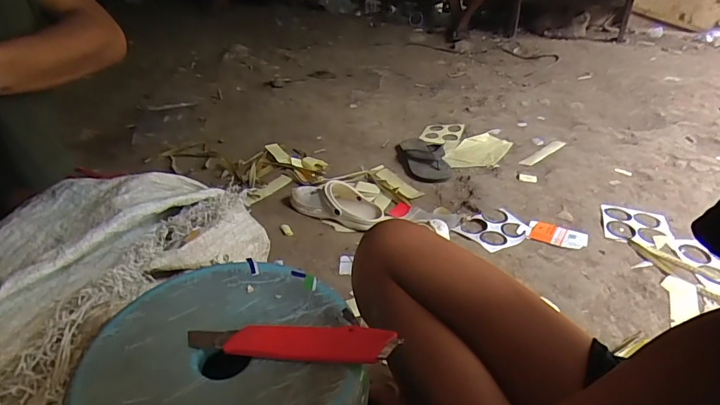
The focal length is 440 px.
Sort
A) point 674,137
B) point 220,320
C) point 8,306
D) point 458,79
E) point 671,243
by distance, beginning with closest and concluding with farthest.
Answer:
1. point 220,320
2. point 8,306
3. point 671,243
4. point 674,137
5. point 458,79

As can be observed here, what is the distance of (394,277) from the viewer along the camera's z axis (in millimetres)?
478

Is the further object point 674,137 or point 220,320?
point 674,137

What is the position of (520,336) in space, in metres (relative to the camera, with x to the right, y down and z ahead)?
(0.157, 0.131, 0.425)

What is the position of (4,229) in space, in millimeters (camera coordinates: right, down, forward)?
(-482, 36, 590)

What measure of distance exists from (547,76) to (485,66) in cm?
35.1

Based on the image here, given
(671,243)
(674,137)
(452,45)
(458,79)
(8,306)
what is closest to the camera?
(8,306)

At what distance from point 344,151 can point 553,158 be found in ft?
2.00

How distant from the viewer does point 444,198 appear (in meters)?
1.10

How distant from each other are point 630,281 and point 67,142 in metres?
1.66

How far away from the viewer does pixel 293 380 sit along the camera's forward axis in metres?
0.33

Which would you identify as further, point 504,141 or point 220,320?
point 504,141

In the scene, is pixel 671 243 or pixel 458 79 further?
pixel 458 79

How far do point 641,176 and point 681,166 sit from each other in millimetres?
137

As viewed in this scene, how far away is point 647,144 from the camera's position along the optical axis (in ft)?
4.16

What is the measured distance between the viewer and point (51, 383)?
420mm

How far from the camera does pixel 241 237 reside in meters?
0.68

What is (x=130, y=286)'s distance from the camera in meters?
0.49

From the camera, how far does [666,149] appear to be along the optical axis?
4.065 ft

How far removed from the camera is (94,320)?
0.45 m

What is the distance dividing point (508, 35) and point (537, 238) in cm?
195.8

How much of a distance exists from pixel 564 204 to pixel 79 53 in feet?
3.25

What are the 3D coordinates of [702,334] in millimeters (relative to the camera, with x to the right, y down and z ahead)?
(262, 101, 334)
